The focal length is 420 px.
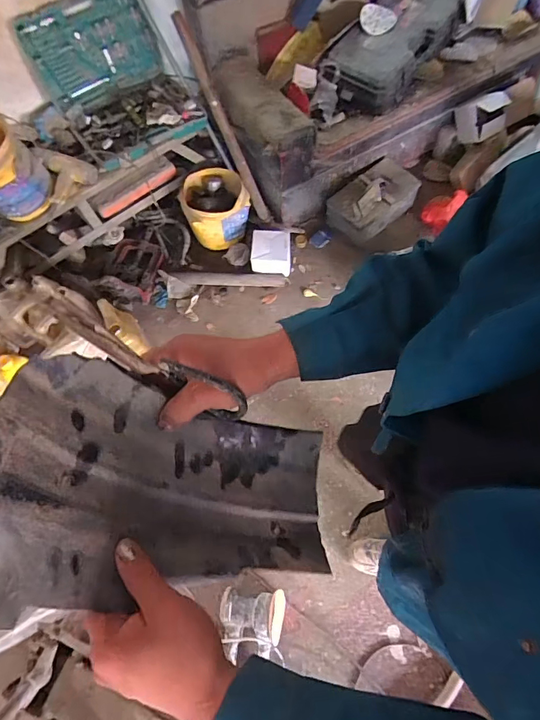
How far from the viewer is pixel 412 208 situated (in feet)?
5.995

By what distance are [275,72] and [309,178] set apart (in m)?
0.489

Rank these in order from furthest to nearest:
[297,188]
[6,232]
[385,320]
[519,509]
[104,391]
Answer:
1. [297,188]
2. [6,232]
3. [385,320]
4. [104,391]
5. [519,509]

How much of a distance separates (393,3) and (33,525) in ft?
6.799

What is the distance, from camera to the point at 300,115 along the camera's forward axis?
5.054 ft

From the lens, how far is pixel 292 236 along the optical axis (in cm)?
176.4

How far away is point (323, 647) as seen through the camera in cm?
127.7

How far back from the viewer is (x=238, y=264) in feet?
5.892

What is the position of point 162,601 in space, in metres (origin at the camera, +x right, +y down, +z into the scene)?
(-0.086, 0.192, 0.334)

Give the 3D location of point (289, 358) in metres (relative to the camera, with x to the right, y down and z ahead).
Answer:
(0.020, -0.002, 0.427)

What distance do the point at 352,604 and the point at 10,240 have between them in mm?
1700

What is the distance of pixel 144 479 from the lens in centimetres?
40.9

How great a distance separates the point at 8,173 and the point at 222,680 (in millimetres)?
1466

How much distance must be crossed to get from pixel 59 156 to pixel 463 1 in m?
1.692

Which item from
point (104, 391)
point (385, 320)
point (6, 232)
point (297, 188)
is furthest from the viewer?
point (297, 188)

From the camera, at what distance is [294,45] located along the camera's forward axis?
5.632ft

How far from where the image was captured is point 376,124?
5.459ft

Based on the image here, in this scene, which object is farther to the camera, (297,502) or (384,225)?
(384,225)

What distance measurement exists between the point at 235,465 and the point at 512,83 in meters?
2.192

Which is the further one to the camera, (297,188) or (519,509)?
(297,188)

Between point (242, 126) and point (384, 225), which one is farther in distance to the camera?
point (384, 225)

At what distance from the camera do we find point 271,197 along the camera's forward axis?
1715 mm

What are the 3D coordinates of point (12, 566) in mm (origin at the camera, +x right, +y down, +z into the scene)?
(-178, 142, 289)
